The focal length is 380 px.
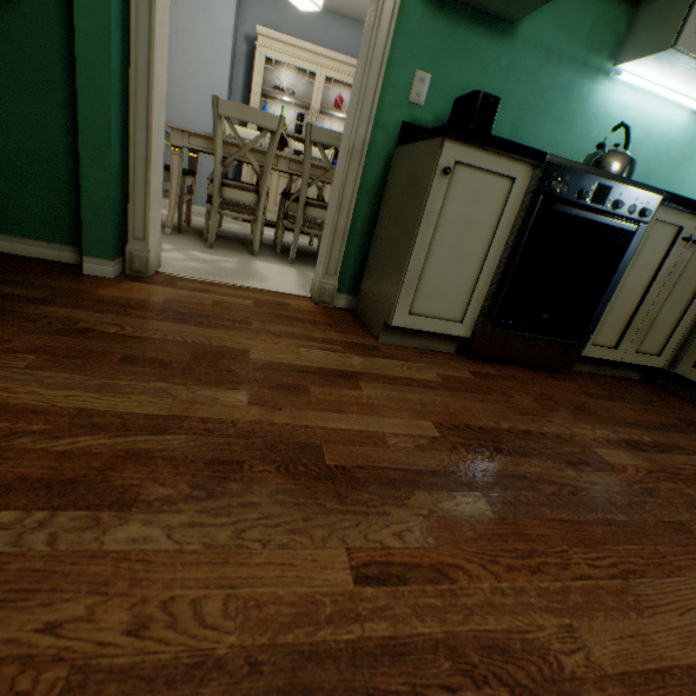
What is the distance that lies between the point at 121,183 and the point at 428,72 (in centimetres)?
149

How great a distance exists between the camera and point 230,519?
2.21ft

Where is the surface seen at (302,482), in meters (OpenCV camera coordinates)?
(-0.10, 0.29, 0.81)

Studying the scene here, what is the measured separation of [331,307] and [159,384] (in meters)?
1.21

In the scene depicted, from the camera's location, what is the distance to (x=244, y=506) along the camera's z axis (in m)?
0.71

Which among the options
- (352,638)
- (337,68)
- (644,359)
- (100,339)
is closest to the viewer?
(352,638)

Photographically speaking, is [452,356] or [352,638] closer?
[352,638]

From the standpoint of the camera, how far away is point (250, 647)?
497mm

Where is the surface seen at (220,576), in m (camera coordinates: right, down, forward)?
(-0.20, 0.36, 0.57)

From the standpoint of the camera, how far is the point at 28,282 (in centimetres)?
146

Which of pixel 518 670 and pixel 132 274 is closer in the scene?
pixel 518 670

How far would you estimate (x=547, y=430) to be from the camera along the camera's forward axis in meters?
1.32

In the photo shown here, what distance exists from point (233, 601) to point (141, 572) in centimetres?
14

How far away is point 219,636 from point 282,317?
54.5 inches

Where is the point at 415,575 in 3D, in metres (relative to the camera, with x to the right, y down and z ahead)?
(0.12, 0.40, 0.66)

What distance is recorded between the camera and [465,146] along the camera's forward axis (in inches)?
55.7

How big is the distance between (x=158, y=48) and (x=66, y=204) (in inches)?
30.5

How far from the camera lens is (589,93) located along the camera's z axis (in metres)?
1.98

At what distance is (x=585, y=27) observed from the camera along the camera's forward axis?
72.9 inches

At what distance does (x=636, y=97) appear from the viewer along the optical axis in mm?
2035

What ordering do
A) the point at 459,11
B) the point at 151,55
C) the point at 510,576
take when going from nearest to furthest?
the point at 510,576 < the point at 151,55 < the point at 459,11

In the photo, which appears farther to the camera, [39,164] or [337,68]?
[337,68]

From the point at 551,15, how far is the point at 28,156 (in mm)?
2423
